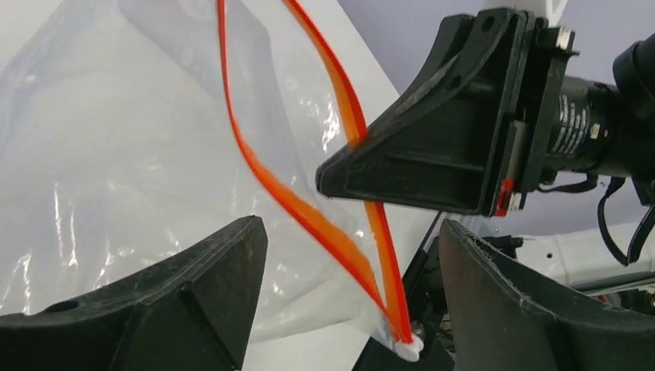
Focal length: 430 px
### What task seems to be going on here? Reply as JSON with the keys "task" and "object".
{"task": "handling a bag at its opening with robot grippers", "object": "clear plastic bag with orange strips"}

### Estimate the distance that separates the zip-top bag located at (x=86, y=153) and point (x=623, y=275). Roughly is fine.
Looks like 560 millimetres.

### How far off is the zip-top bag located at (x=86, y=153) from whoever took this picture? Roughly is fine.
Maybe 371 millimetres.

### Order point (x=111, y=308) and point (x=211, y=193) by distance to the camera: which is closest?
Point (x=111, y=308) is closer to the camera.

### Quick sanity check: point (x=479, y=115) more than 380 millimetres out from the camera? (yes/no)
no

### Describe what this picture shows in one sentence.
A black robot gripper reaches in from the right toward a clear plastic bag with orange strips along its opening, lying on a white surface, while dark gripper fingers show at the bottom edge.

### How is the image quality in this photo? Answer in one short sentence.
The scene is evenly lit but the image is slightly soft, with bright glints on the shiny plastic.

